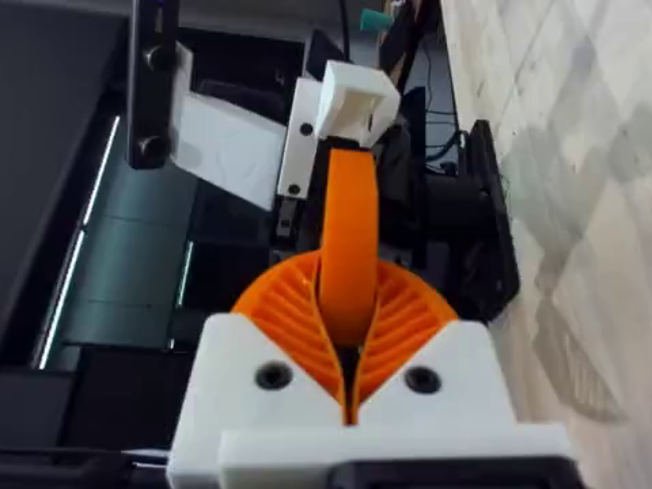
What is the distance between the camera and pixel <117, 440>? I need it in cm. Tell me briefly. Roughly 187.4 centimeters.
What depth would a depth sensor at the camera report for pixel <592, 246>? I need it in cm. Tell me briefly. Pixel <592, 246> sits about 30.7 centimeters away.
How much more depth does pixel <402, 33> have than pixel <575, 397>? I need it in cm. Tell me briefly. Looks like 122.0 centimeters.
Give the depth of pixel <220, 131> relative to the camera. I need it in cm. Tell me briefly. It's roughly 34.2 centimeters from the lens.
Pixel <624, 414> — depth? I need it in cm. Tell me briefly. Around 26.6 centimeters.
